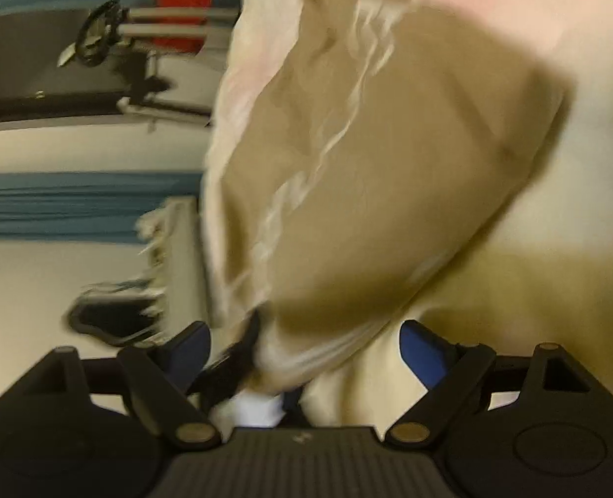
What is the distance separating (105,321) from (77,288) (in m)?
0.31

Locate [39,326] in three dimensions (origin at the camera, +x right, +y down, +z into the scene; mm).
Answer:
(-1365, 406, 1487)

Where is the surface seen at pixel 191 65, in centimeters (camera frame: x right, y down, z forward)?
(-53.2, -84.5, 148.9)

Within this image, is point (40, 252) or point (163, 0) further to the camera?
point (40, 252)

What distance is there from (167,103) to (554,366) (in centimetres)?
128.0

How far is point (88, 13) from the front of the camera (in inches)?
47.72

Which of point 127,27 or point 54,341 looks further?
point 54,341

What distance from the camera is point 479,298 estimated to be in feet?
0.43

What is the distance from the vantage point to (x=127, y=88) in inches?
60.90

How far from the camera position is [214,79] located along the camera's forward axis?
5.150 feet

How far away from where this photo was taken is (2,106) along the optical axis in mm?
1367

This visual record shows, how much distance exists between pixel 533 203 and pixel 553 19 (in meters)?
0.07

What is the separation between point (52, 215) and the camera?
172.7 cm

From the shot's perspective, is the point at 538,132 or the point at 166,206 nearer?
the point at 538,132

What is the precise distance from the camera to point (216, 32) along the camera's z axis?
3.074 feet

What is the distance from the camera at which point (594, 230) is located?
8.6 centimetres

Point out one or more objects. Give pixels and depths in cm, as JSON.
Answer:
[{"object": "duvet", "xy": [594, 57], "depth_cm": 7.5}]

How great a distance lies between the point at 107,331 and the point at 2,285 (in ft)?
2.54
